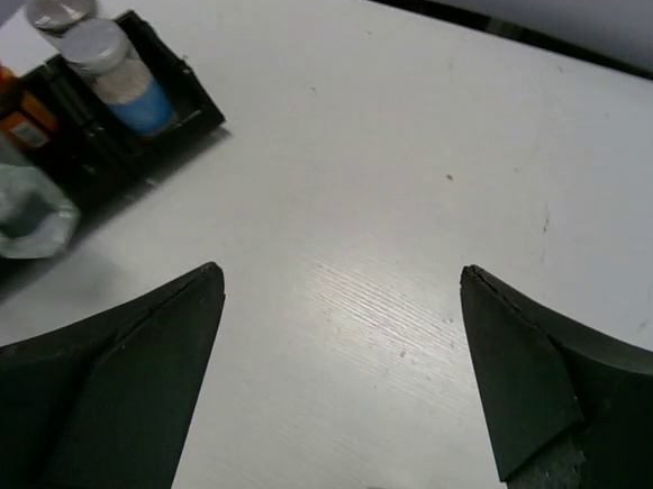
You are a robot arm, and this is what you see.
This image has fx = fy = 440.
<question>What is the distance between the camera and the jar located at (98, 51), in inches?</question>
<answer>around 15.8 inches</answer>
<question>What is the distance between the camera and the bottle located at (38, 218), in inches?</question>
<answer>around 13.8 inches</answer>
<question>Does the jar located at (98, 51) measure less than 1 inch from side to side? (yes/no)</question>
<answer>no</answer>
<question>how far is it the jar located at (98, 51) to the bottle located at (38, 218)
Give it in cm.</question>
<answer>around 16.4 centimetres</answer>
